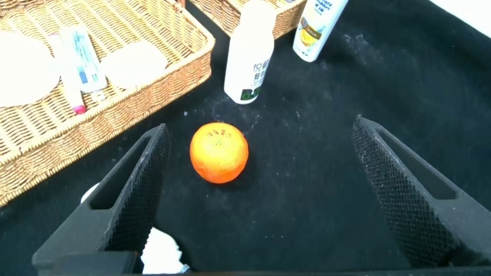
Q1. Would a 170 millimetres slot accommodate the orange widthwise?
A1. yes

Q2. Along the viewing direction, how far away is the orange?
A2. 280 millimetres

